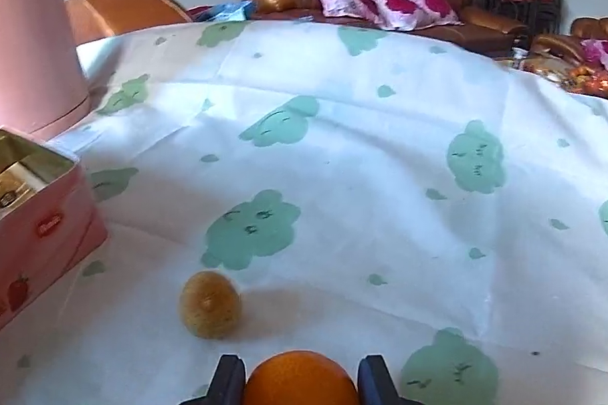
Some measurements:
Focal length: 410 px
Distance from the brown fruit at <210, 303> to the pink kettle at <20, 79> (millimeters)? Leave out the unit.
300
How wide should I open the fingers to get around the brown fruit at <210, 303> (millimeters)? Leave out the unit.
25
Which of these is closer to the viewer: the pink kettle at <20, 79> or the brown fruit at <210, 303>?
brown fruit
